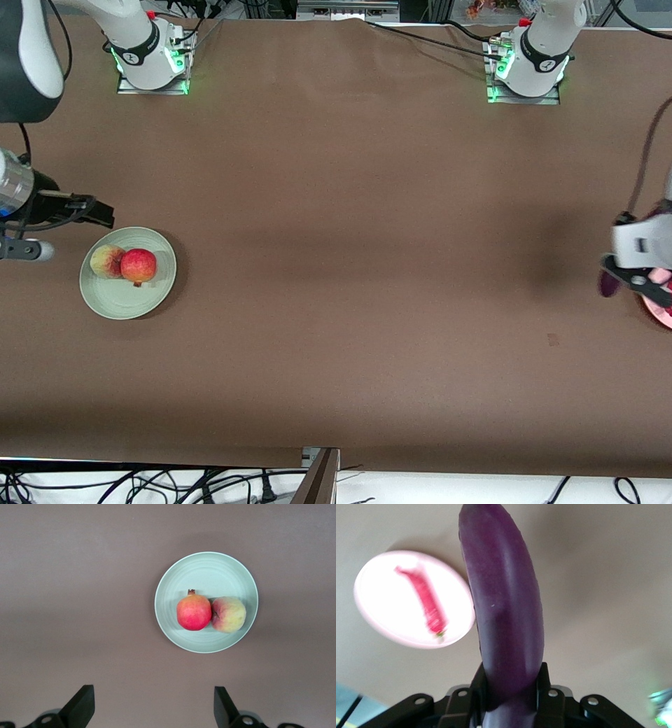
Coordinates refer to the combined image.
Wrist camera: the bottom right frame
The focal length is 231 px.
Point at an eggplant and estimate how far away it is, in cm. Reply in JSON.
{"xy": [505, 616], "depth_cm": 11.7}
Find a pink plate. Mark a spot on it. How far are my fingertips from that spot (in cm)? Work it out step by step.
Where the fingertips would meet: at (513, 675), depth ~ 16.4 cm
Pink plate: at (383, 603), depth ~ 41.7 cm
Forward = object depth - fingertip depth = 41.7 - 16.4 = 25.3 cm
Right of the fingertips ~ -25.3 cm
Down from the fingertips ~ -3.4 cm
Distance = sqrt(forward**2 + right**2 + down**2) = sqrt(25.3**2 + (-25.3)**2 + (-3.4)**2) = 35.9 cm
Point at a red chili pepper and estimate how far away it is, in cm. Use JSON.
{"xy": [425, 599], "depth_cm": 40.8}
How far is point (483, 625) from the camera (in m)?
0.125
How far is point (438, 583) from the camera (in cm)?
39.2
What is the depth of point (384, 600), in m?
0.415
